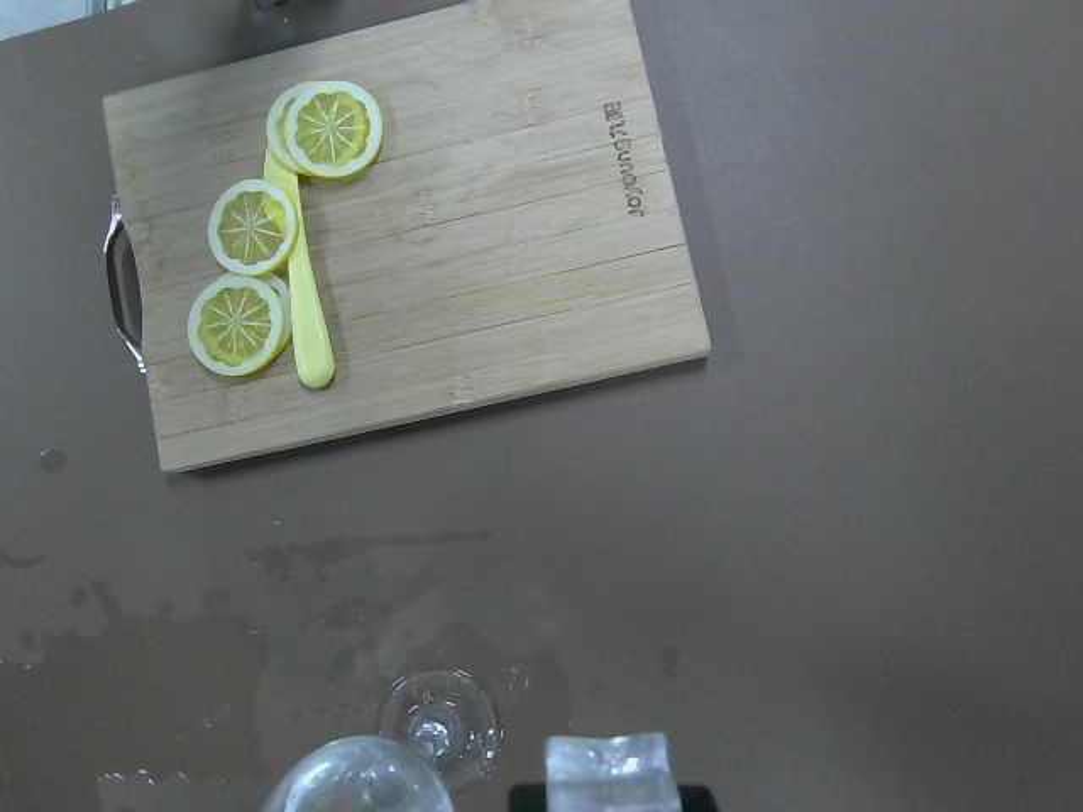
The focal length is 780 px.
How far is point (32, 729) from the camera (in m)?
0.472
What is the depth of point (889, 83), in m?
0.457
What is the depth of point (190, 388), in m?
0.464
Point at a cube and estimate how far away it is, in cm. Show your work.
Position in the image: (606, 763)
Edge pixels: (545, 772), (674, 772)
Size in the image = 674 − 545 = 129 px
Real size ≈ 2.3 cm
Distance = focal length × real size / size in the image = 780 × 2.3 / 129 = 13.9 cm
